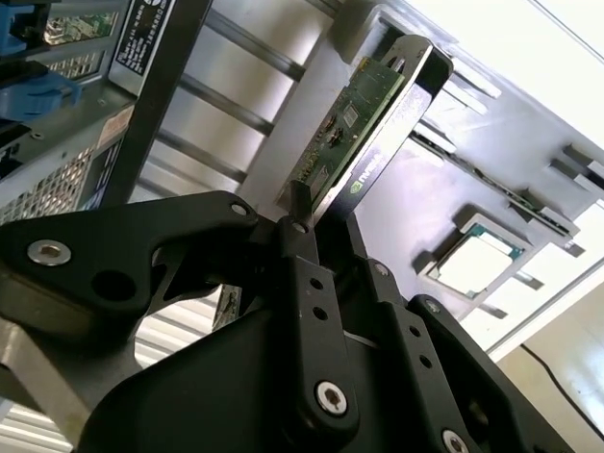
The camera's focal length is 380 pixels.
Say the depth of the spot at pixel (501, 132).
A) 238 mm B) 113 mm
A
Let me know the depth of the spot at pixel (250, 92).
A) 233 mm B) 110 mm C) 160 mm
A
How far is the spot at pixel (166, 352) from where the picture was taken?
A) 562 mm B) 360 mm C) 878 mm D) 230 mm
B
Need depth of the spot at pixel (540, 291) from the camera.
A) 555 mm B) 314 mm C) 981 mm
B
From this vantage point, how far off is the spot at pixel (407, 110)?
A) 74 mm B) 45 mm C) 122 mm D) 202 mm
C
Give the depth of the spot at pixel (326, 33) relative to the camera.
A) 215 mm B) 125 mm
A
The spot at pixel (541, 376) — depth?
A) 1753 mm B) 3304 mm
A
